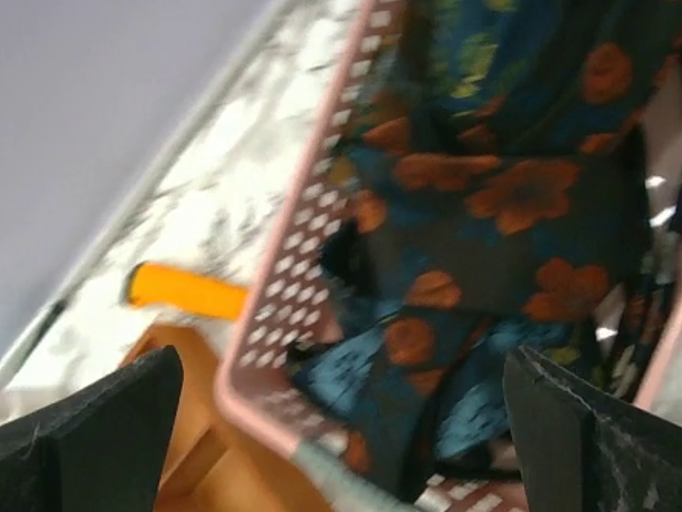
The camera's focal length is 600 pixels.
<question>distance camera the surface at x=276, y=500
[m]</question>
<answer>0.356 metres</answer>
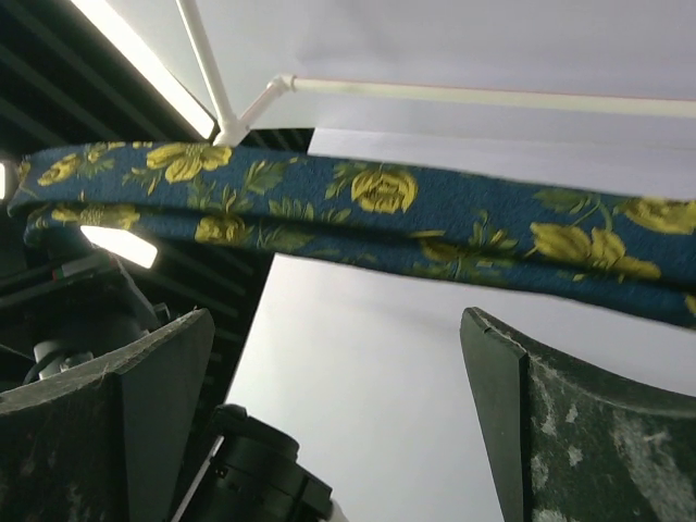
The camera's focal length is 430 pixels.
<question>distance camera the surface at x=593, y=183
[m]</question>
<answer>0.832 metres</answer>
